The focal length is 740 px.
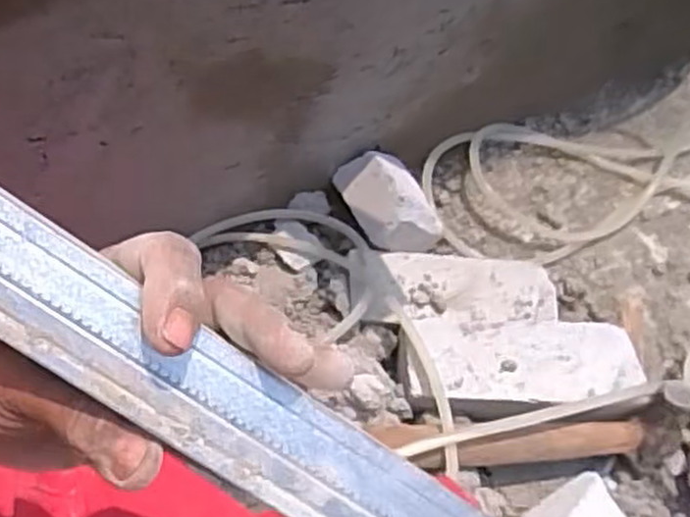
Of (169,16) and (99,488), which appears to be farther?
(169,16)

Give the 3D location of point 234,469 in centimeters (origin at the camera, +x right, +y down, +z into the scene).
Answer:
(-3.7, 6.6, 24.4)

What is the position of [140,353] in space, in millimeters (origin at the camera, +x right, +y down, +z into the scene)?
(-63, 30, 227)

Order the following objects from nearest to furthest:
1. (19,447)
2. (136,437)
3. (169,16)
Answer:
(136,437) → (19,447) → (169,16)

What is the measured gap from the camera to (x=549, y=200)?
92.8 cm

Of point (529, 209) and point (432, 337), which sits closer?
point (432, 337)

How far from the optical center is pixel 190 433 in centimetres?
23.7

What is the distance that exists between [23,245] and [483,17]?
64.7 cm

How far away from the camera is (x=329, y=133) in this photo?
2.570 ft

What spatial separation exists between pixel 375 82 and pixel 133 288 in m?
0.567

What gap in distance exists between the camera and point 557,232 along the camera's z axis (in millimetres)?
903

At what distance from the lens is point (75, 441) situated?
232 millimetres

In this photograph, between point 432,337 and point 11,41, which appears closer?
point 11,41

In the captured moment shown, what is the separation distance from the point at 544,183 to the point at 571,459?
13.16 inches

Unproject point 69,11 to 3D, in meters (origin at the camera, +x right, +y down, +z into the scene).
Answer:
(-0.189, -0.170, 0.472)

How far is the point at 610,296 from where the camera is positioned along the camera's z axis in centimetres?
88.0

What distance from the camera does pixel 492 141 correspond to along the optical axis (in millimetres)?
940

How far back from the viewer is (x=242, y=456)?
0.803 ft

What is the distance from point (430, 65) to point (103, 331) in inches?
24.56

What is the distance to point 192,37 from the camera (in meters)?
0.562

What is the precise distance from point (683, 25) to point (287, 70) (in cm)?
55.4

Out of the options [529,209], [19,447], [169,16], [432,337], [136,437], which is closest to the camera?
[136,437]

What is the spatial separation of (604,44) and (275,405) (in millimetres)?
818
